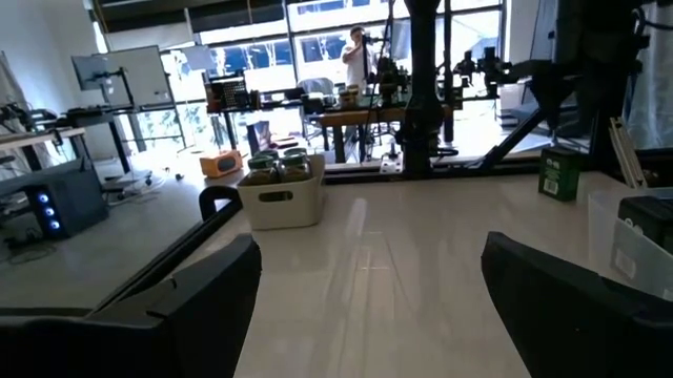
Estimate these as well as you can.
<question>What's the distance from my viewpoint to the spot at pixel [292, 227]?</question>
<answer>The spot at pixel [292, 227] sits about 0.616 meters away.</answer>
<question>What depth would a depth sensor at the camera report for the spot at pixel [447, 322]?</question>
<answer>Estimated at 0.355 meters.</answer>
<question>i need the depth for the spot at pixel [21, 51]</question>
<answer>Somewhere near 3.502 meters.</answer>
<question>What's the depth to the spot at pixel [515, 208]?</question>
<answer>It's about 0.594 meters away.</answer>
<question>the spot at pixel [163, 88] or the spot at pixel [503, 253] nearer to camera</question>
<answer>The closer one is the spot at pixel [503, 253].</answer>
